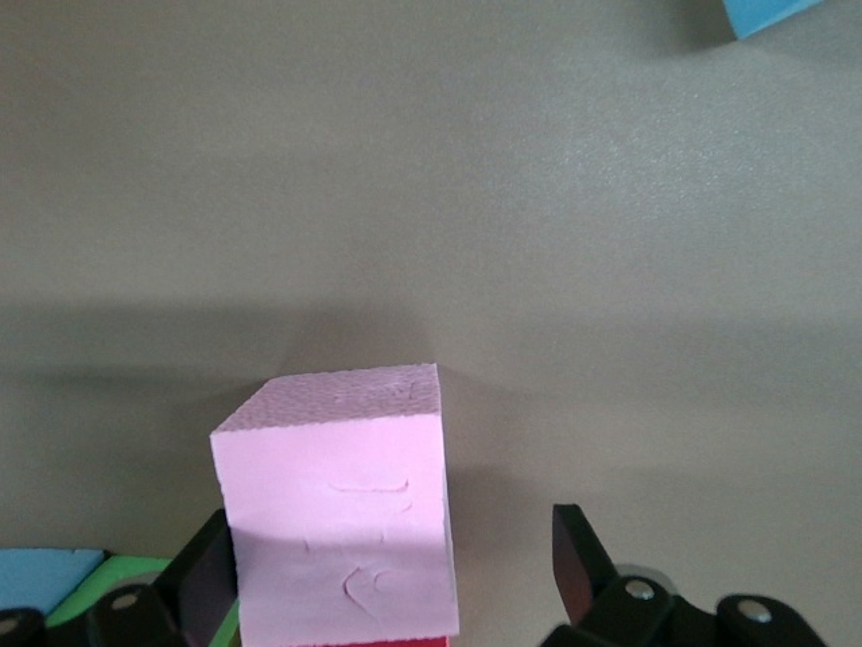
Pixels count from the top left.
Getting the TCP in line with the blue block at (37, 576) takes 5.1 in left and 1.2 in down.
Getting the TCP in line with the pink block at (330, 465) takes 0.6 in left and 1.2 in up.
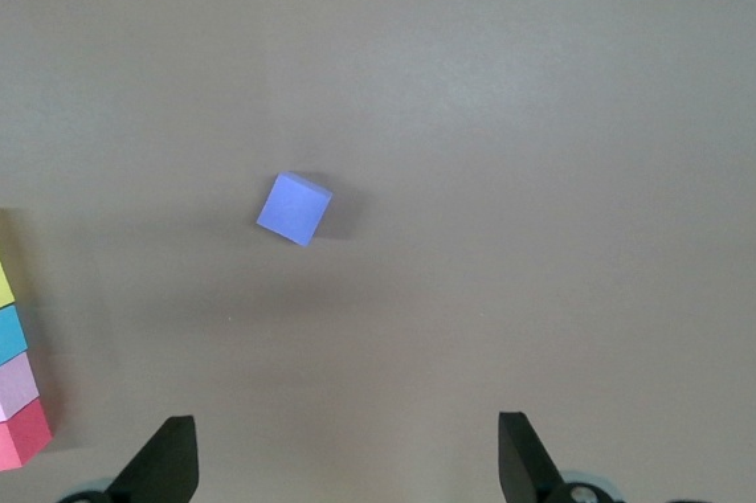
Getting the TCP in line with the blue block at (297, 201) takes 3.0 in left and 2.0 in up.
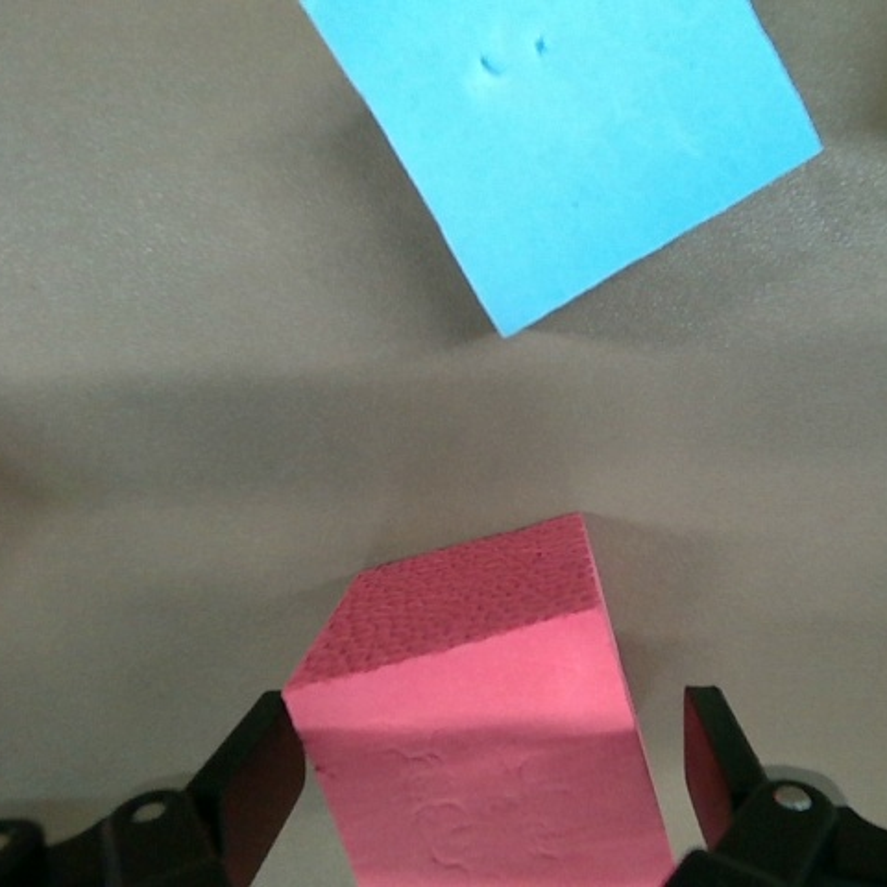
Getting the TCP in line with the pink block at (459, 701) takes 0.2 in left and 0.7 in up.
